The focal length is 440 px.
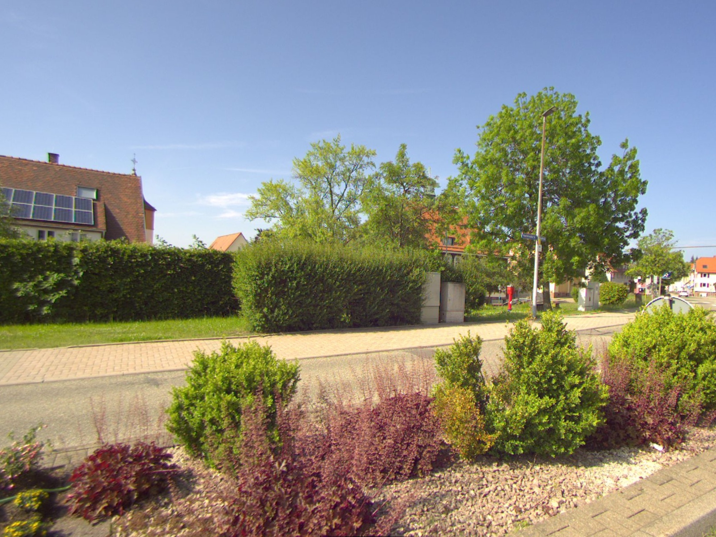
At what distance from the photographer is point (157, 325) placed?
1090 centimetres

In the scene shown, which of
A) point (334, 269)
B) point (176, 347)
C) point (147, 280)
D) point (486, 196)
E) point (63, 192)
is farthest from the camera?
point (63, 192)

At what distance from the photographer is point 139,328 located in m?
10.3

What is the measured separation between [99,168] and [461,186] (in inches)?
1011

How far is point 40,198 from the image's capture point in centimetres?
2765

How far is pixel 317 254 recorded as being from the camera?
11.0 metres

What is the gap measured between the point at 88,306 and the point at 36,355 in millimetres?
5403

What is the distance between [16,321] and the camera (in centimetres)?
1159

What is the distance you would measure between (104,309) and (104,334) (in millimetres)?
4111

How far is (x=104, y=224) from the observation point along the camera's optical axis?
2916 centimetres

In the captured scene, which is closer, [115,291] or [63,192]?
[115,291]

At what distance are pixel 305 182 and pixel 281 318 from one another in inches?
1507

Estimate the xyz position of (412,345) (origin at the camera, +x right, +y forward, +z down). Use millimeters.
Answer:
(1231, 9815, 1658)

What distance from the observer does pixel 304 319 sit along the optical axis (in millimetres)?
11094

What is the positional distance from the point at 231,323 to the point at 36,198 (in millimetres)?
23390

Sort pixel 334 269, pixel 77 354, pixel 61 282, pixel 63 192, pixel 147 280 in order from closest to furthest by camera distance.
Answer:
pixel 77 354 < pixel 334 269 < pixel 61 282 < pixel 147 280 < pixel 63 192

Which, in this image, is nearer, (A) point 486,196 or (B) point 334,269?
(B) point 334,269

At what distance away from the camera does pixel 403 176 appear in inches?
527

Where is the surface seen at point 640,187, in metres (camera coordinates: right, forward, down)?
(15.32, 23.48, -4.23)

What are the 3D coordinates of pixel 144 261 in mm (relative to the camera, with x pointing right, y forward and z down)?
(-6273, 13174, -193)

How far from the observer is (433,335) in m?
10.8

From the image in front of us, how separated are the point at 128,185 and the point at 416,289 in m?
27.5

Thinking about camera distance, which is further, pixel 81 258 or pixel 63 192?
pixel 63 192
